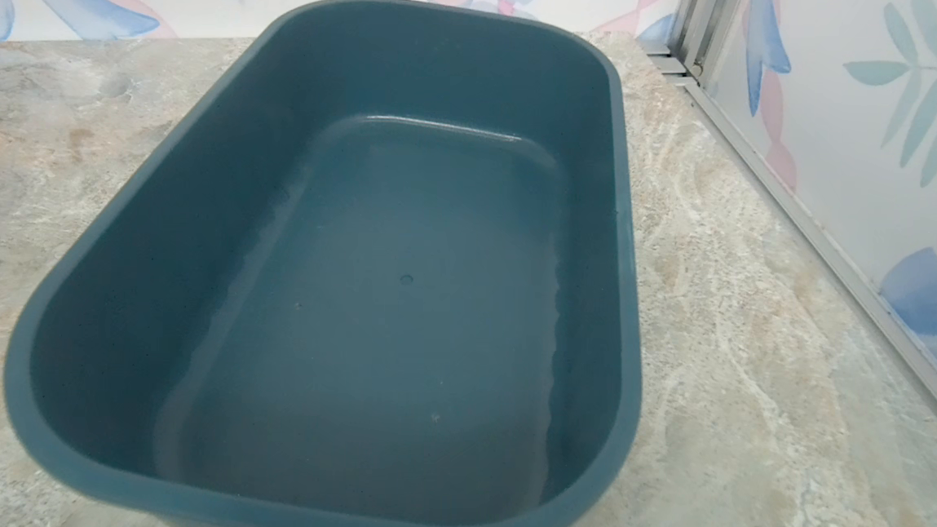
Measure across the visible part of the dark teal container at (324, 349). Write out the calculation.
Real size: about 16.0 cm
Edge pixels: (85, 233), (636, 331)
Size in the image = sqrt((636 - 85)^2 + (331 - 233)^2) = 560 px
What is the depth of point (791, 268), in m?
0.277
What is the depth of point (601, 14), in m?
0.456
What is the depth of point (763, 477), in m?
0.203
